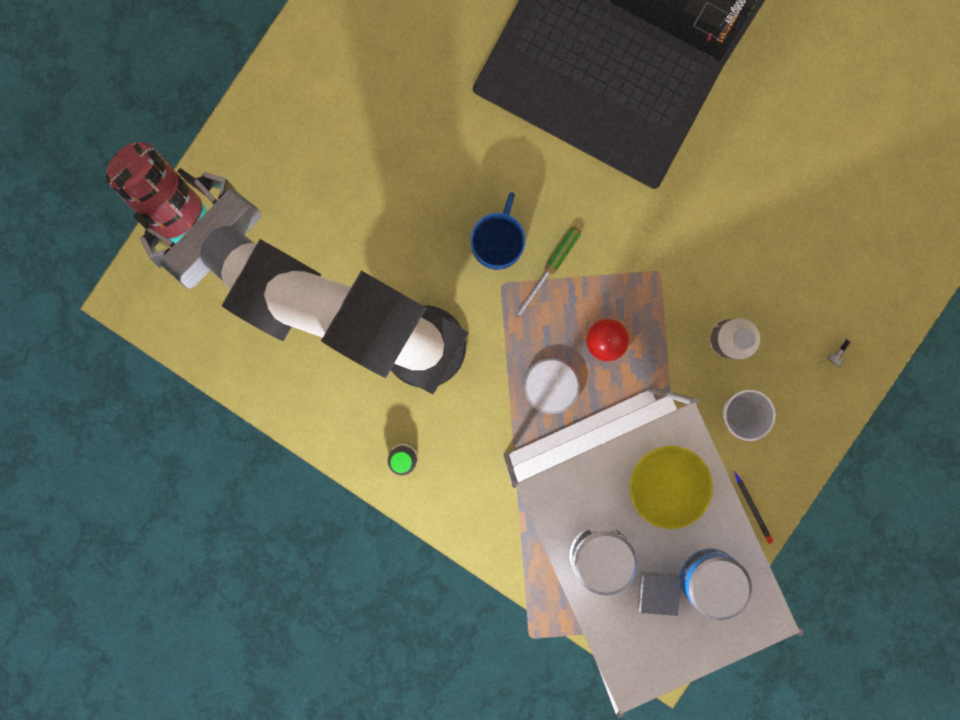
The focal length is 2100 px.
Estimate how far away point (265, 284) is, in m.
2.74
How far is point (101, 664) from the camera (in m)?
4.03
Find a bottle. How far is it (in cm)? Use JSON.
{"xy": [402, 459], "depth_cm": 305.9}
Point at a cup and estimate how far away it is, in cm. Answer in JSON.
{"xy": [749, 415], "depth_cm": 319.1}
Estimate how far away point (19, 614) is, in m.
4.03
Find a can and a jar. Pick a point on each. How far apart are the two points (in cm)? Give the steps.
Can: pixel (551, 385), depth ≈ 315.8 cm
Jar: pixel (154, 190), depth ≈ 294.8 cm
Gap in the image plane ≈ 62.9 cm
Depth gap = 315.8 - 294.8 = 21.0 cm
Total distance = √(gap in the image plane² + depth gap²) = √(62.9² + 21.0²) = 66.3 cm
